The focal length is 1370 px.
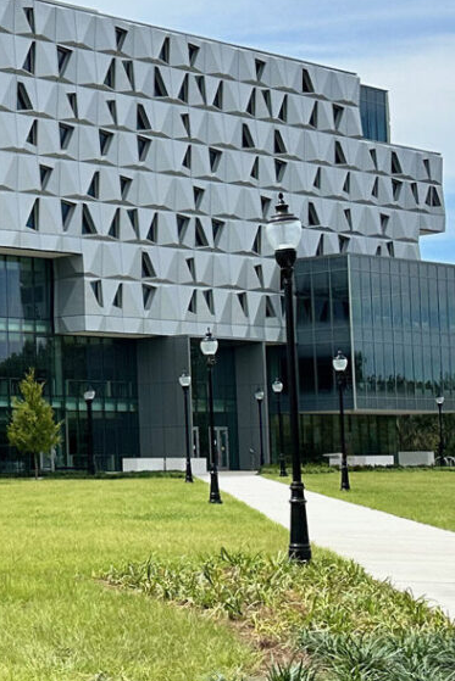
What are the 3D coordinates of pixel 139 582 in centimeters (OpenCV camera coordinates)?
(-97, 269, 1541)

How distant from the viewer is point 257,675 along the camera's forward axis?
386 inches

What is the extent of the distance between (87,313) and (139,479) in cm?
1840

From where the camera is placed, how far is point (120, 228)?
79400 millimetres

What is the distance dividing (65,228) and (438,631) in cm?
6754

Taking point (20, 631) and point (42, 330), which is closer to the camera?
point (20, 631)

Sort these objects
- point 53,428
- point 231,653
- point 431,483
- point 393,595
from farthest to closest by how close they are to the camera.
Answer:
point 53,428, point 431,483, point 393,595, point 231,653

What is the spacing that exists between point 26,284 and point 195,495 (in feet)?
131

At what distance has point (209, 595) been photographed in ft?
45.5

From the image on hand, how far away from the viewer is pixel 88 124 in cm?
7815

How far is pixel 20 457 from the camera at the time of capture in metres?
78.0

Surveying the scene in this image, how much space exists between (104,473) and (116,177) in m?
17.1

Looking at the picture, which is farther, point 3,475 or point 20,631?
point 3,475

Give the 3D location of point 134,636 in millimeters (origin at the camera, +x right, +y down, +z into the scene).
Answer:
(-760, 2425, 11412)

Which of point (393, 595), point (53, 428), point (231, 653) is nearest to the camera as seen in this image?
point (231, 653)

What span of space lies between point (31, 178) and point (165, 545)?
56.3m

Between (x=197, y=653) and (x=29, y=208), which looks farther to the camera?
(x=29, y=208)

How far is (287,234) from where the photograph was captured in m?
17.8

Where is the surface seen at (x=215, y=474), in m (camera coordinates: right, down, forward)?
(-0.33, 3.66, 37.72)

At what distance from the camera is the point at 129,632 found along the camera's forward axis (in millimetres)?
11602

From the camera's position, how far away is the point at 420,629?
11.3 m

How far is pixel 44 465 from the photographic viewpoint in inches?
3111

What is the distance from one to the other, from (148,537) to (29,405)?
4904cm
